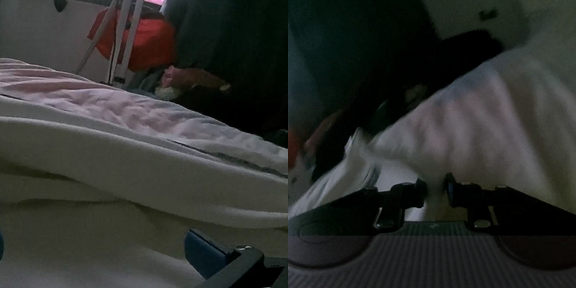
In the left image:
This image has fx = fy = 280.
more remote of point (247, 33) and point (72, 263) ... Point (247, 33)
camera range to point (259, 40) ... 5 feet
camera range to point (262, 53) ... 5 feet
